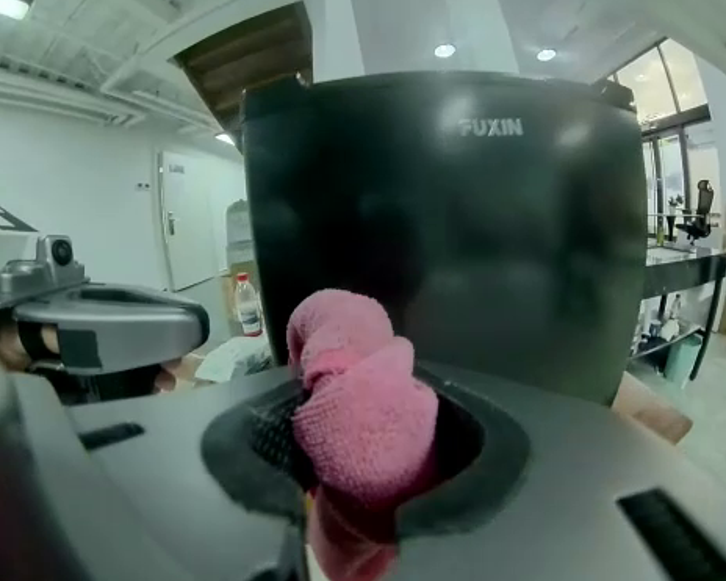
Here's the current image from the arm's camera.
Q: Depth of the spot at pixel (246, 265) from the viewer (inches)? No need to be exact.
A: 76 in.
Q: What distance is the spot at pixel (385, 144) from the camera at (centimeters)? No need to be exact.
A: 15 cm.
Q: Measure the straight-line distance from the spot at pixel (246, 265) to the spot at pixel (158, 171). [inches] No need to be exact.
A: 90 in.
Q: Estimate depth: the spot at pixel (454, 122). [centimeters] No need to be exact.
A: 14 cm.
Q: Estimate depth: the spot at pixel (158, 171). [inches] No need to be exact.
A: 93 in.
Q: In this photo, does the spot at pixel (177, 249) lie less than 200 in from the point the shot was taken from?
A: Yes.
